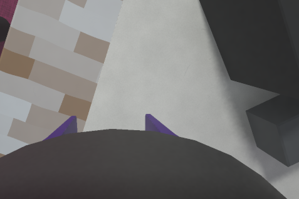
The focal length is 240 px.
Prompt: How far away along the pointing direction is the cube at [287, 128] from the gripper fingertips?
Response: 25 mm

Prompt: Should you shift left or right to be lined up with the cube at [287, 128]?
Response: right

